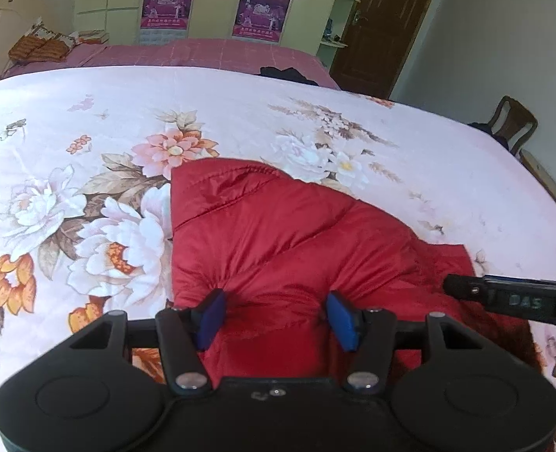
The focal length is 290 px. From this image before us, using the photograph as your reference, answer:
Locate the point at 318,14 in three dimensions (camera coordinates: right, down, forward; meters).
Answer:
(0.319, -1.683, 1.846)

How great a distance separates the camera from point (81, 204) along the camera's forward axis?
0.677ft

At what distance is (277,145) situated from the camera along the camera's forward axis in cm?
34.2

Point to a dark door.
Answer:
(387,22)

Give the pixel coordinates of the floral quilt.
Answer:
(90, 127)

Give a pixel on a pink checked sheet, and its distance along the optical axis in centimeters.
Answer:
(207, 55), 127.4 centimeters

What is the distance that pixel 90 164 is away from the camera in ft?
0.796

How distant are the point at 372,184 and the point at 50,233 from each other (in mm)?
341

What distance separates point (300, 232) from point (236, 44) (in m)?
1.774

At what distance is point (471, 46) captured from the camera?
1859 millimetres

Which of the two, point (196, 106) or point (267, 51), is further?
point (267, 51)

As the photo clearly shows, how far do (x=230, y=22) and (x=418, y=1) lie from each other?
204.5cm

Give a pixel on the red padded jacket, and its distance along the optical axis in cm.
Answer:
(285, 233), 15.7 cm

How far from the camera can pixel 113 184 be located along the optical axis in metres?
0.232

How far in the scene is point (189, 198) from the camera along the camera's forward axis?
6.81 inches

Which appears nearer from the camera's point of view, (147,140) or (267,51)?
(147,140)

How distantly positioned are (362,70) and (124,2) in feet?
7.939

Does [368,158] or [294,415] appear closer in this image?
[294,415]

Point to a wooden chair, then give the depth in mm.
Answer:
(514, 124), 1531 mm

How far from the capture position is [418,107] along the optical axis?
272.3cm

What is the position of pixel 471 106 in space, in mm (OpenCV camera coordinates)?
(1736, -1082, 2012)

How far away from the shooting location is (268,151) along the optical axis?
0.328 meters
